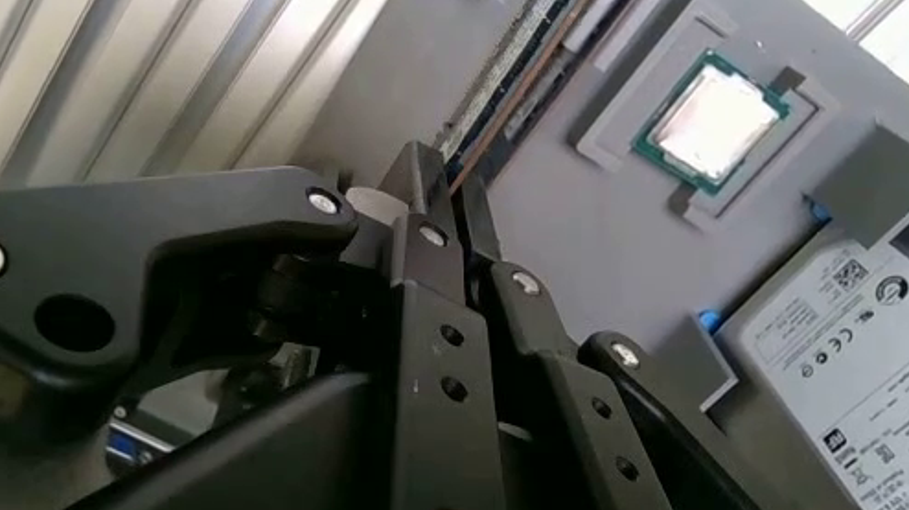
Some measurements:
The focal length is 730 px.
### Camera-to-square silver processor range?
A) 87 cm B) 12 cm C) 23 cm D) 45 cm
C

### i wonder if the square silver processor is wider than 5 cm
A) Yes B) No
B

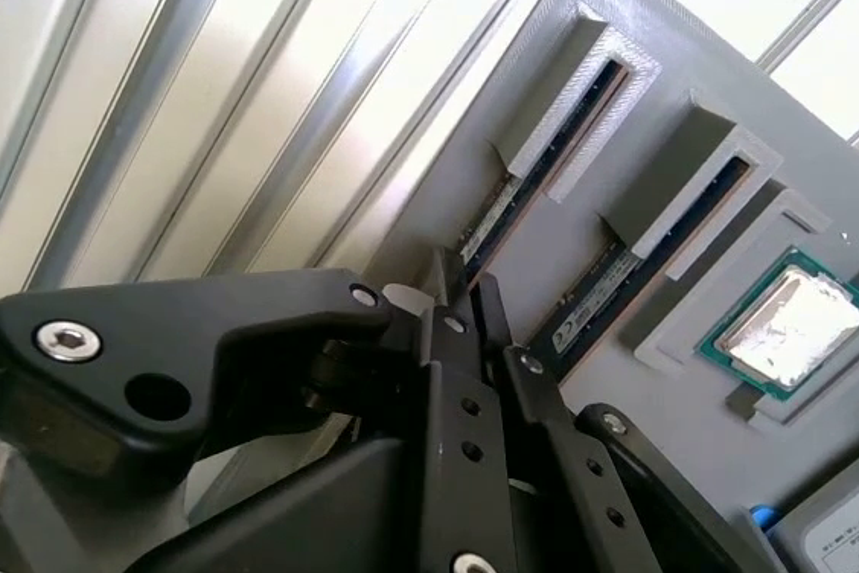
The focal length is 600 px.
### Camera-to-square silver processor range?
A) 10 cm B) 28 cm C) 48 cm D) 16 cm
D

